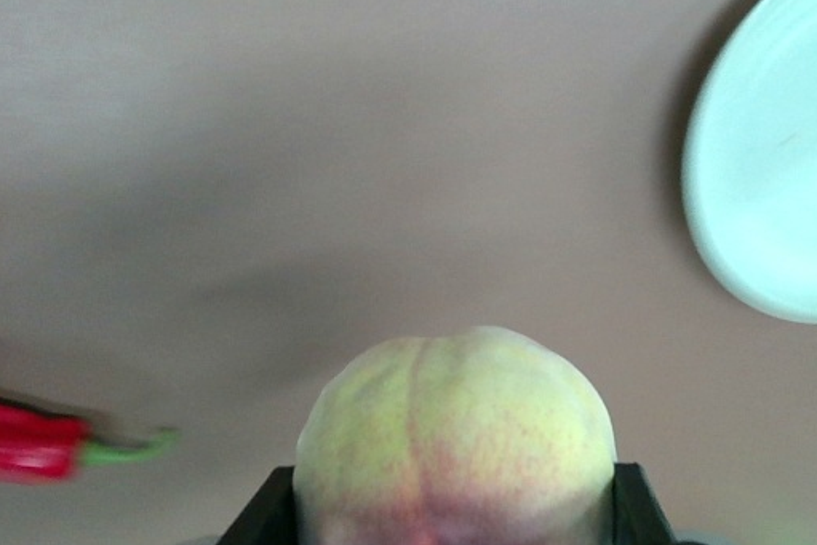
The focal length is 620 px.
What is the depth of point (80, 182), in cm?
32.2
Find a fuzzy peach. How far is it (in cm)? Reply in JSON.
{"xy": [458, 454], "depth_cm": 14.1}
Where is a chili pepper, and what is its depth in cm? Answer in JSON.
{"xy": [35, 446], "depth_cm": 35.4}
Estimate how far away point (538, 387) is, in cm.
15.6
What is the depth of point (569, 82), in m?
0.331
